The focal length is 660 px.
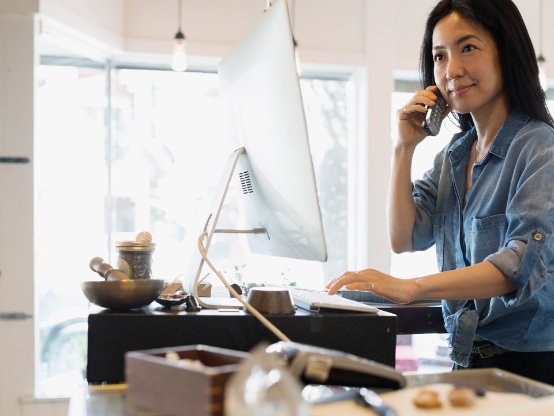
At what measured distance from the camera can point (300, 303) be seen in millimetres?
1163

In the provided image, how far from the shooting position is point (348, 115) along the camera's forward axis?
4830mm

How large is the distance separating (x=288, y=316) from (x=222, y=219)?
377 centimetres

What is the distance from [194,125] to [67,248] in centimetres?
133

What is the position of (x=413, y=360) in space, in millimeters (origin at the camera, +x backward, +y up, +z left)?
(-4059, -954, -853)

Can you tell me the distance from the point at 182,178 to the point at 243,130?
346 centimetres

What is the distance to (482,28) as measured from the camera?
130cm

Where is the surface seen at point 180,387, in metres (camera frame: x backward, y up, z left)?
(-0.68, -0.18, 0.10)

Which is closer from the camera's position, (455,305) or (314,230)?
(314,230)

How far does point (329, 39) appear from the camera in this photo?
4612 mm

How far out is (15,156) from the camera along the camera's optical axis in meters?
3.49

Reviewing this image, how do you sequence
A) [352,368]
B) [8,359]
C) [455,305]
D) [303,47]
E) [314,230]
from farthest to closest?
[303,47] → [8,359] → [455,305] → [314,230] → [352,368]

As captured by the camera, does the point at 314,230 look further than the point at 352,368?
Yes

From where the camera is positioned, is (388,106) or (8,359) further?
(388,106)

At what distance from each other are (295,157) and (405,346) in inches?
140

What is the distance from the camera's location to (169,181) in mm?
4694

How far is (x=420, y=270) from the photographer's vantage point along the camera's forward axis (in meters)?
4.83

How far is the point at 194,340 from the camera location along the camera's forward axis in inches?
42.1

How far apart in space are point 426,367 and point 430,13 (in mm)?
3309

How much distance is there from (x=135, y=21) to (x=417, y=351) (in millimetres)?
2957

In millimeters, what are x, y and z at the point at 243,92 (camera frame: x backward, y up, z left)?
(-1275, 223, 65)

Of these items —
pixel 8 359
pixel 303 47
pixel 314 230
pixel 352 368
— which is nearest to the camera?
pixel 352 368

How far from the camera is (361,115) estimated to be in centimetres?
468
